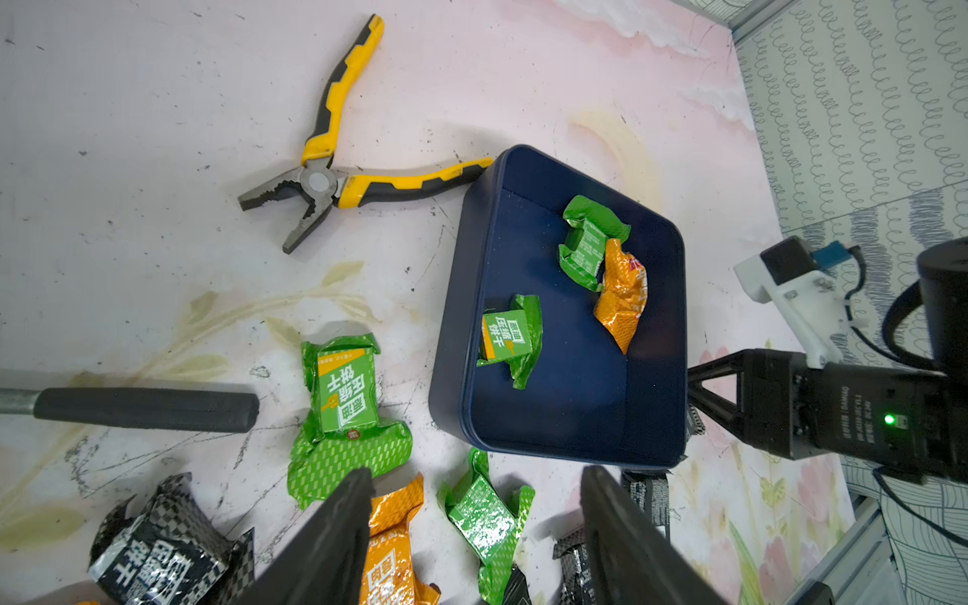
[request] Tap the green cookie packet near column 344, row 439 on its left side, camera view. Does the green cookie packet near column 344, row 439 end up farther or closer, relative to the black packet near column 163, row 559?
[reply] farther
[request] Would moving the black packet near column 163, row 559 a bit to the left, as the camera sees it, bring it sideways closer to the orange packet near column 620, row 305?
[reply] no
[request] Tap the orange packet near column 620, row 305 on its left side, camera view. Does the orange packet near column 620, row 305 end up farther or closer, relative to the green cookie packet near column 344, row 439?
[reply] farther
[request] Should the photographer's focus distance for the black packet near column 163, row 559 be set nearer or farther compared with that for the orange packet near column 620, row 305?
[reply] nearer
